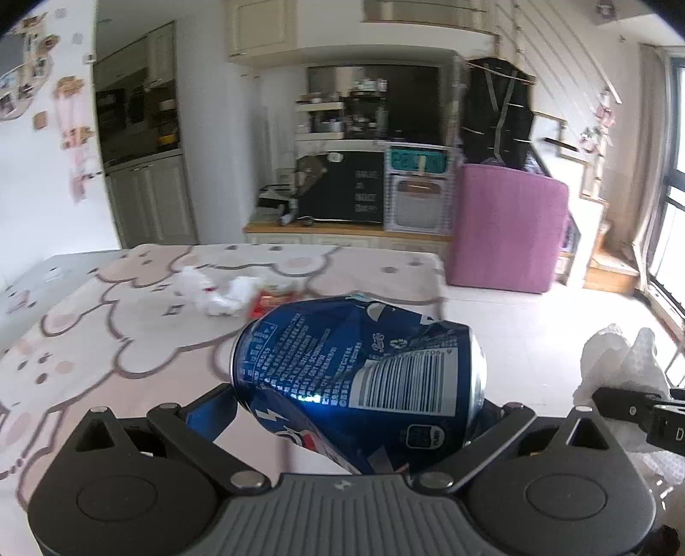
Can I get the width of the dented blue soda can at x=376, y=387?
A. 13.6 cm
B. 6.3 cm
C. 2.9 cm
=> B. 6.3 cm
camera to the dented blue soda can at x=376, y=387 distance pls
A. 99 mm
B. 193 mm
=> A. 99 mm
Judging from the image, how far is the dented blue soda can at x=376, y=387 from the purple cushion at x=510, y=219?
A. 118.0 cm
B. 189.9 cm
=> B. 189.9 cm
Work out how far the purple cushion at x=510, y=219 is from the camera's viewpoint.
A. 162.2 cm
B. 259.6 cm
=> A. 162.2 cm
